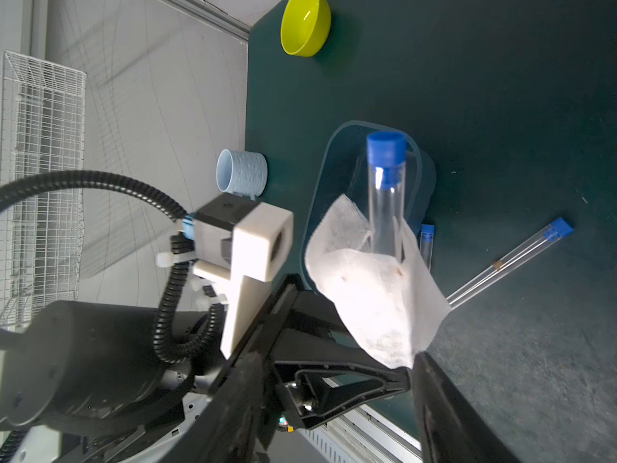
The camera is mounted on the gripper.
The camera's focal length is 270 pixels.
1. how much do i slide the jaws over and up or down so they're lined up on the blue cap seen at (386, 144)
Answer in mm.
Right by 16 millimeters and up by 64 millimeters.
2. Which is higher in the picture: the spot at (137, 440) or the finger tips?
The finger tips.
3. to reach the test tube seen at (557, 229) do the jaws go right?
Yes.
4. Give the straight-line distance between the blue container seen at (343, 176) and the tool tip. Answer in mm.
Approx. 353 millimeters.
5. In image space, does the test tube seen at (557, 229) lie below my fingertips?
No.
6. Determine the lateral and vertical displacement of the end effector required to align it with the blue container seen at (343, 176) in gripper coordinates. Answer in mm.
Right by 11 millimeters and down by 49 millimeters.
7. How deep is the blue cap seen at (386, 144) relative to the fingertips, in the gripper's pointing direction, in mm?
Approx. 47 millimeters.
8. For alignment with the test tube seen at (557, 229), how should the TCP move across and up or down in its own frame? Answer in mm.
Right by 208 millimeters and down by 36 millimeters.
